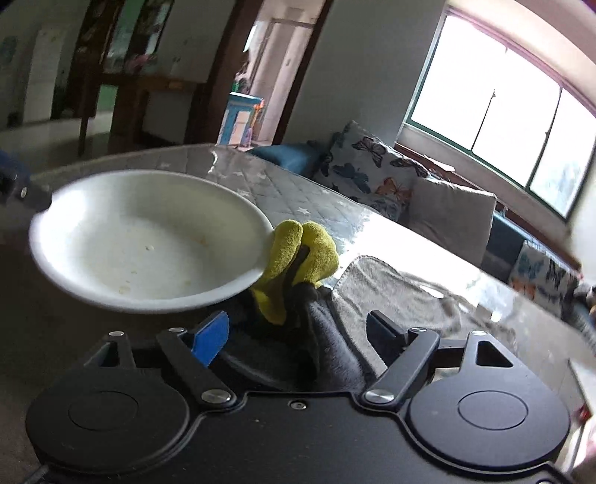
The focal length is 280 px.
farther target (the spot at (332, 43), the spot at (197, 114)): The spot at (197, 114).
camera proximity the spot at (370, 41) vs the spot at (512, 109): The spot at (370, 41).
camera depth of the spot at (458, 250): 1.5m.
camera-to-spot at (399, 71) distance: 1.6m.
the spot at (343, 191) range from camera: 1.7m.
